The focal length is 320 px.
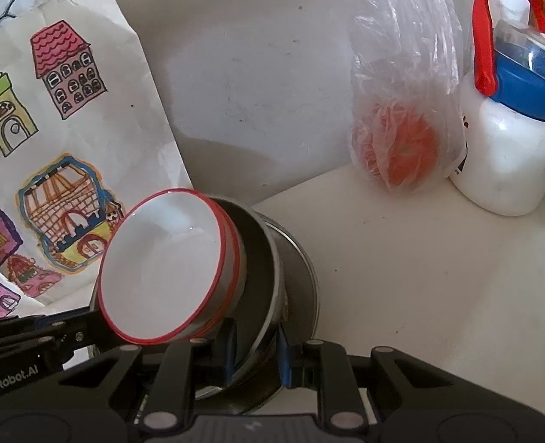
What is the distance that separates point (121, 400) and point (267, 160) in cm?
23.4

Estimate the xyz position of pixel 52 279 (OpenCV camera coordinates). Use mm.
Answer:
(-200, 49, 236)

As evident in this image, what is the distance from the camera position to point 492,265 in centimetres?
20.8

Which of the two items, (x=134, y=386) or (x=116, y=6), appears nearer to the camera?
(x=134, y=386)

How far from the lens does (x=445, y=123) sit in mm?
195

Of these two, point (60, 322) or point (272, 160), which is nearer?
point (60, 322)

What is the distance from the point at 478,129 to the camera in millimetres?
201

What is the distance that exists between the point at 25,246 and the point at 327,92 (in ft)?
0.929

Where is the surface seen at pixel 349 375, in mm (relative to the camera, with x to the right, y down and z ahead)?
(20, 38, 72)

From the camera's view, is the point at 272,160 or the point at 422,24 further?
the point at 272,160

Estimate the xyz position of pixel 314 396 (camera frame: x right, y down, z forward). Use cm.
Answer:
(2.8, 10.8, 17.6)

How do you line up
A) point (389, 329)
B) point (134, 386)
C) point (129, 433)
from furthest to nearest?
point (389, 329), point (134, 386), point (129, 433)

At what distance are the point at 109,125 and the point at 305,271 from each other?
164mm

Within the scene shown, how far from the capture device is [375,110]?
21.0 cm

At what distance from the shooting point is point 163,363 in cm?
7.4

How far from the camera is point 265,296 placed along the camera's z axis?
0.125 meters

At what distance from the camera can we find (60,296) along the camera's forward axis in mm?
250

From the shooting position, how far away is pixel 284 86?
9.07 inches

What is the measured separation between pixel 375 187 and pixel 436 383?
9.11 inches

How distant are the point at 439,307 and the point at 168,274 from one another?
0.593 ft

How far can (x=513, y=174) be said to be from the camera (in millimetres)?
198

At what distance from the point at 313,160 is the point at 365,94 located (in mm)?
99

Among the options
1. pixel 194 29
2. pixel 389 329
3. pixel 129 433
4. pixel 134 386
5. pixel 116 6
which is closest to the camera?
pixel 129 433
